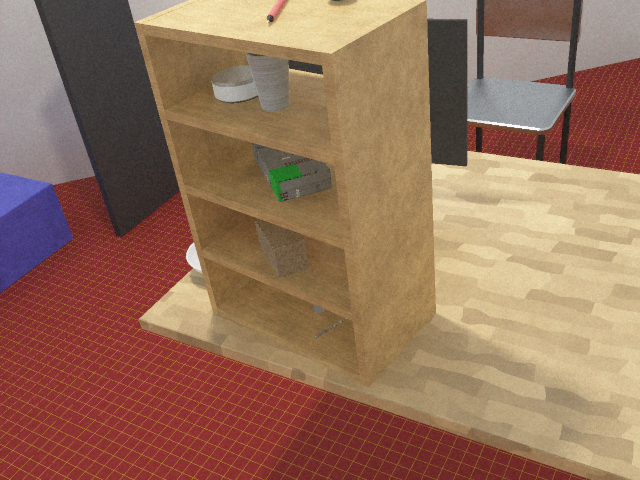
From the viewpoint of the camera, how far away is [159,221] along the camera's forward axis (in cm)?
321.5

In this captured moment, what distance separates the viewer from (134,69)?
9.854 ft

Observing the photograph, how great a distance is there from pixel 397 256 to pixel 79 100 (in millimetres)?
2055

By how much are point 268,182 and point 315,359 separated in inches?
13.18

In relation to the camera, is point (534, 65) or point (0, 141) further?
point (534, 65)

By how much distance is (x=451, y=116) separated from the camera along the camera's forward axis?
151.8 cm

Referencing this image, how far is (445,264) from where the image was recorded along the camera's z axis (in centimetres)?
145.2

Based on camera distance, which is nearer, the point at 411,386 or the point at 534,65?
the point at 411,386

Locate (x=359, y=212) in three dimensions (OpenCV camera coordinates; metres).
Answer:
(0.058, -0.040, 1.012)

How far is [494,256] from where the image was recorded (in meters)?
1.46

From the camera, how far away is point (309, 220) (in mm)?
1086

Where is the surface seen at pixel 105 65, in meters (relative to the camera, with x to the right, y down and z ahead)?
(-0.891, -0.725, 2.858)

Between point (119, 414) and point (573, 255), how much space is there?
153.5 centimetres

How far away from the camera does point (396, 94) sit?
1.00 meters

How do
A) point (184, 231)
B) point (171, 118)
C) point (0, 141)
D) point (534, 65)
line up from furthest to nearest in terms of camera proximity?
point (534, 65) → point (0, 141) → point (184, 231) → point (171, 118)

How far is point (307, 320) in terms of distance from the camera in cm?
133.1

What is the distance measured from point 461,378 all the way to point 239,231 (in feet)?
1.66

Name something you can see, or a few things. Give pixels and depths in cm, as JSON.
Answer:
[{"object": "cup", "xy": [270, 81], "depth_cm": 105.6}]
